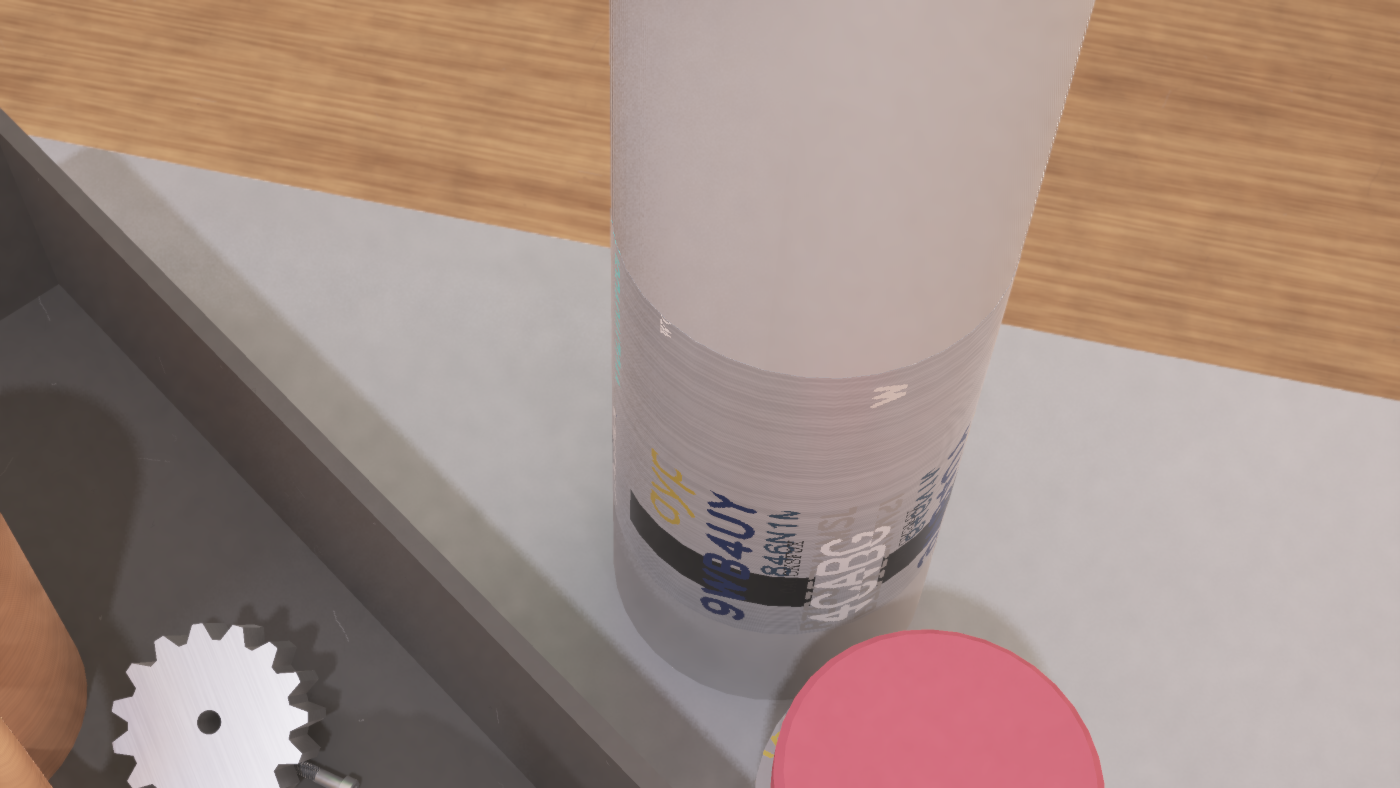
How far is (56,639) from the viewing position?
1.509ft

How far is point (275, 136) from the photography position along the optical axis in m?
1.718

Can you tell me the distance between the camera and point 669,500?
429 millimetres

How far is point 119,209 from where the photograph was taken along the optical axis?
22.85 inches

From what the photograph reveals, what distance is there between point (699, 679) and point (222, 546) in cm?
13.9

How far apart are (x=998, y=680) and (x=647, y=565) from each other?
107 millimetres

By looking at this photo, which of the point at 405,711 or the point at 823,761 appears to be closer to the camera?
the point at 823,761

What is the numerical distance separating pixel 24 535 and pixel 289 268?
0.115 m

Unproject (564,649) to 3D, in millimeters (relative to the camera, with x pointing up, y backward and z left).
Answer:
(-70, -501, 37)

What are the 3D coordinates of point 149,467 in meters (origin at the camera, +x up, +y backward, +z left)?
(-0.021, -0.525, 0.158)

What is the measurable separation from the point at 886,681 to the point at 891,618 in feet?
0.282

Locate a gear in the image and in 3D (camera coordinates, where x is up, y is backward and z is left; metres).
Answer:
[209, 690], at (-0.073, -0.452, 0.121)

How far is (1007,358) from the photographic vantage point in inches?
22.07

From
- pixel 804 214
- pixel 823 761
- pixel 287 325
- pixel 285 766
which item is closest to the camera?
pixel 804 214

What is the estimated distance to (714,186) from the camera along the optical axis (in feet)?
1.077

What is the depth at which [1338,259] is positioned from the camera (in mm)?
1681

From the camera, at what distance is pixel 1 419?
532 mm
